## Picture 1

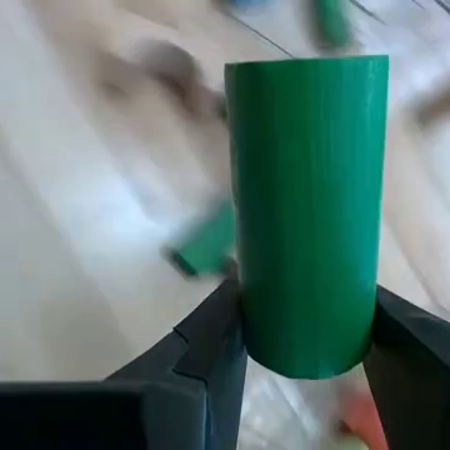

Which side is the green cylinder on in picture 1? right
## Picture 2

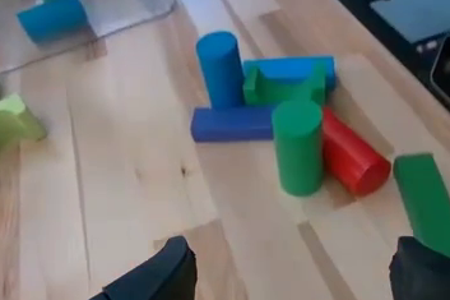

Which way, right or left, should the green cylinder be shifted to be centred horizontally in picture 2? left
